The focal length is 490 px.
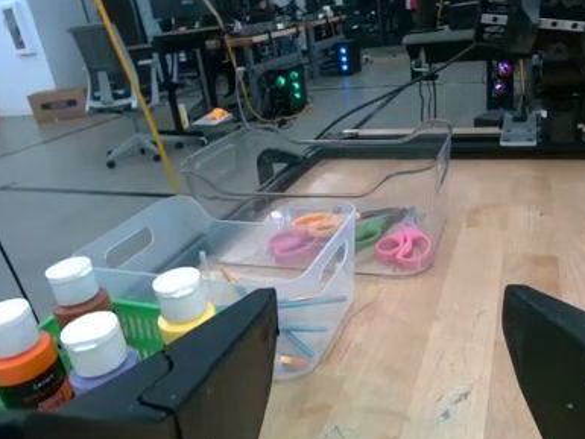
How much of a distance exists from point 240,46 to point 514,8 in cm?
437.4

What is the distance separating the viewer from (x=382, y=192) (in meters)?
0.641

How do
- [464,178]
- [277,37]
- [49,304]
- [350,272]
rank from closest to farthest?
[350,272]
[464,178]
[49,304]
[277,37]

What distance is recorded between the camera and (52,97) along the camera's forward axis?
239.55 inches

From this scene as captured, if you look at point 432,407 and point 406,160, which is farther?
point 406,160

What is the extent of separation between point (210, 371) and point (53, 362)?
265mm

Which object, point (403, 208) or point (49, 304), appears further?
point (49, 304)

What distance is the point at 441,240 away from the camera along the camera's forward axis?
0.495 meters

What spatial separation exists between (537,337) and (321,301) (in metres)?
0.264

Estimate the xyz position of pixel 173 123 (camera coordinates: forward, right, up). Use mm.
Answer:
(4473, -1034, 848)

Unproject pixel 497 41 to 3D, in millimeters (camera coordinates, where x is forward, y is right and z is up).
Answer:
(516, 224, 195)

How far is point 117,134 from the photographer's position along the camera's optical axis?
16.892 ft

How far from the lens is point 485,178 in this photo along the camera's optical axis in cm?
63.2

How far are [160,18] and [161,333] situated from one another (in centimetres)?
439.5

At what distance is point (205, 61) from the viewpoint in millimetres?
4485

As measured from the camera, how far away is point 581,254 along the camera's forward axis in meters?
0.429

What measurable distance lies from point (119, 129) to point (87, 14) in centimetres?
195.4

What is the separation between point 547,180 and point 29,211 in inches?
138.92

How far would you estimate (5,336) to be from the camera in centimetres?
27.8

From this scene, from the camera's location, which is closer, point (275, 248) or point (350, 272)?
point (350, 272)

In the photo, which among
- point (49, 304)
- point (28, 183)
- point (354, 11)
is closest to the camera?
point (49, 304)

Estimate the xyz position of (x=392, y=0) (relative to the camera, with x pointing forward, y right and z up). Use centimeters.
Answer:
(538.0, 112.5, 244.4)

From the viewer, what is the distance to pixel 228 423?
7.7cm
